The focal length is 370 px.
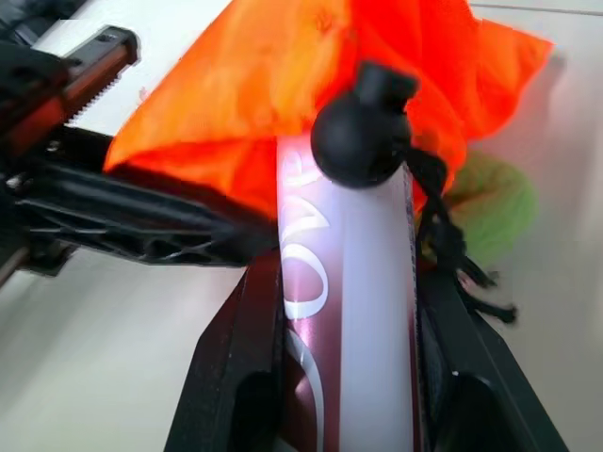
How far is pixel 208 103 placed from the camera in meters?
0.08

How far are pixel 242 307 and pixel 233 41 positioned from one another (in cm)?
5.5

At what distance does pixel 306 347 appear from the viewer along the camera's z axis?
63 mm

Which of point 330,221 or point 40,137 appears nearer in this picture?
point 330,221

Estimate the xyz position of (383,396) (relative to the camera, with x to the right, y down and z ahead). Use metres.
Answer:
(0.014, 0.028, 0.059)

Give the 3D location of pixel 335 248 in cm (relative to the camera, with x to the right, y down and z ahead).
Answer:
(0.7, 0.4, 6.5)

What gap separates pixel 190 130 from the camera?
84 millimetres

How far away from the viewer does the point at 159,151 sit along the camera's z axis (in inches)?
3.53

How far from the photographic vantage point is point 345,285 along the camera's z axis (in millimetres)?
63

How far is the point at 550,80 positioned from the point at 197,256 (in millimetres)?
180

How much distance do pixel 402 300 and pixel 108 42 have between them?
13.3 centimetres

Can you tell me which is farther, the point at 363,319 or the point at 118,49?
the point at 118,49

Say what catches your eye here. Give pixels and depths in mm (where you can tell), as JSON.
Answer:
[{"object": "black cord stopper", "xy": [363, 123]}, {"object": "white tube", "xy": [344, 283], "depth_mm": 63}, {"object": "green charm", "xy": [490, 201]}]

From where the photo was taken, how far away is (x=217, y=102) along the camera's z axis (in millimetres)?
81

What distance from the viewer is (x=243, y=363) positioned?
57 millimetres

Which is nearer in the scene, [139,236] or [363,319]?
[363,319]

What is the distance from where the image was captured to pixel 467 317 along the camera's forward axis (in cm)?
6.4

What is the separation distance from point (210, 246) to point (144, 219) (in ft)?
0.06
